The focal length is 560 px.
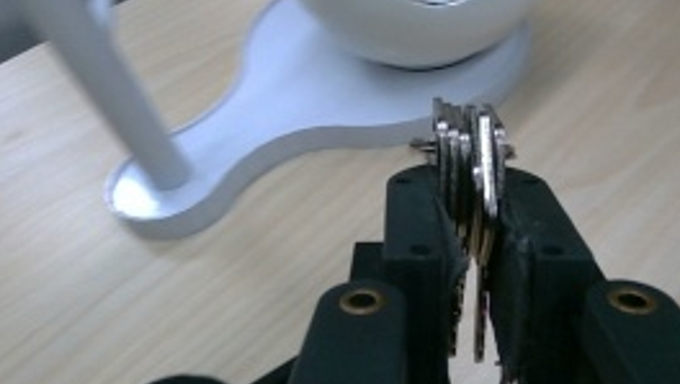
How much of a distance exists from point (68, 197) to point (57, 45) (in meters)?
0.108

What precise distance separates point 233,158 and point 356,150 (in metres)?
0.059

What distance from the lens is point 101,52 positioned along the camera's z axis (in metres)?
0.224

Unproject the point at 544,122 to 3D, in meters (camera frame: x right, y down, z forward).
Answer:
(0.103, -0.035, 0.270)

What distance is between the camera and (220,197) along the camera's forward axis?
270mm

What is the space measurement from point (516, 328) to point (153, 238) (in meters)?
0.220

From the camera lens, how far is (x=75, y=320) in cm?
25.2

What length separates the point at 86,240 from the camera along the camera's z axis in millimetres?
281

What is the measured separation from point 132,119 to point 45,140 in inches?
4.71

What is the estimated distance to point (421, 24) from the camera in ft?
0.766

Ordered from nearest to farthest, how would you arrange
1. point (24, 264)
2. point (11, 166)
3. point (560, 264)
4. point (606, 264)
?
point (560, 264)
point (606, 264)
point (24, 264)
point (11, 166)

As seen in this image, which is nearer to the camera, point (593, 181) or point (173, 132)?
point (593, 181)

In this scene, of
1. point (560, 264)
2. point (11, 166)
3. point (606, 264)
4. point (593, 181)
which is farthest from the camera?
point (11, 166)

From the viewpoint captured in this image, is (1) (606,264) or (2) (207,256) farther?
(2) (207,256)

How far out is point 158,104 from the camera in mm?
338

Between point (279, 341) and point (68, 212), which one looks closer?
point (279, 341)

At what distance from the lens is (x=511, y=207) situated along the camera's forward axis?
0.298ft

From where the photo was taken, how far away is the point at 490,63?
0.284 metres

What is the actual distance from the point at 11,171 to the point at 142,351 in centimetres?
15.1

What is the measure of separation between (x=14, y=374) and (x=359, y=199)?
154 mm

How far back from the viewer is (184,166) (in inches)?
10.67

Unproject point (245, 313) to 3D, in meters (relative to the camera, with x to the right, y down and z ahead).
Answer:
(-0.037, 0.049, 0.237)

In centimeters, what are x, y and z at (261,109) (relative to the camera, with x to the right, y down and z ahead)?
(-3.9, -4.2, 29.2)
